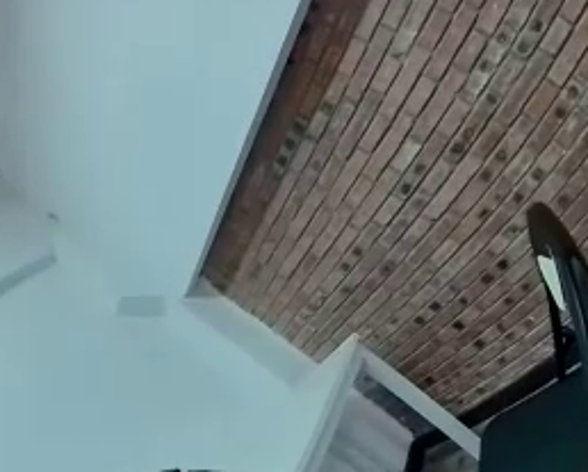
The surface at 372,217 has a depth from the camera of 120 cm.
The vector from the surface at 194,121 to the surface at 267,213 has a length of 43 cm.
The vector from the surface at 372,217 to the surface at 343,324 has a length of 47 cm.
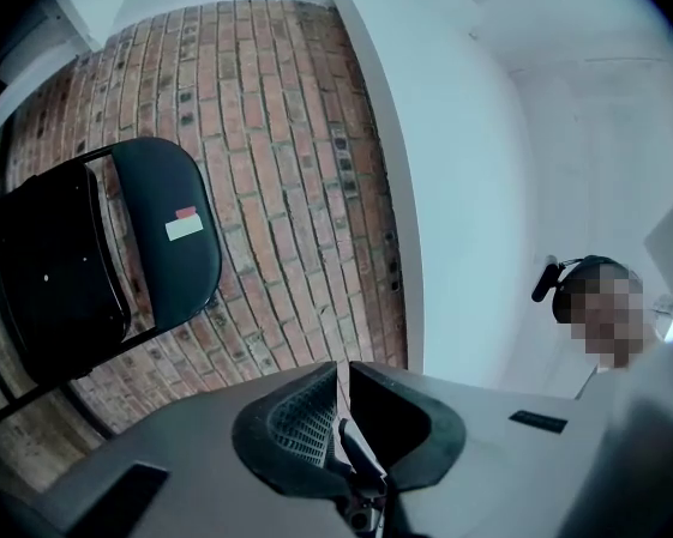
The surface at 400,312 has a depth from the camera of 68 cm.
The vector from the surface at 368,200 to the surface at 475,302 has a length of 65 cm.
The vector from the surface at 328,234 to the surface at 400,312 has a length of 42 cm.
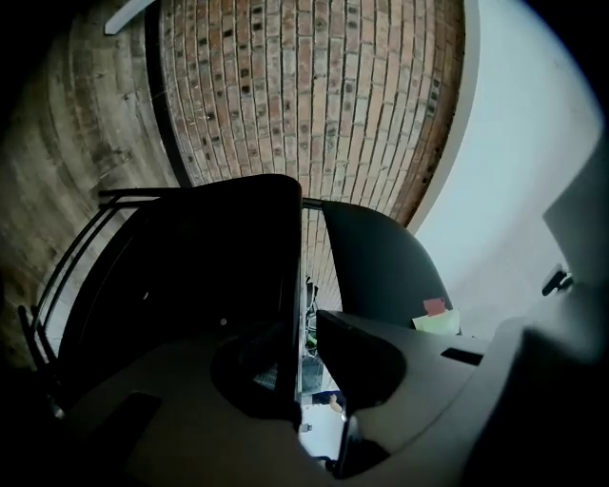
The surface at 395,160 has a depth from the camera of 57 cm.
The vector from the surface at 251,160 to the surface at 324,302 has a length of 184 cm.
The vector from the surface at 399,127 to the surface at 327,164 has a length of 37 cm.
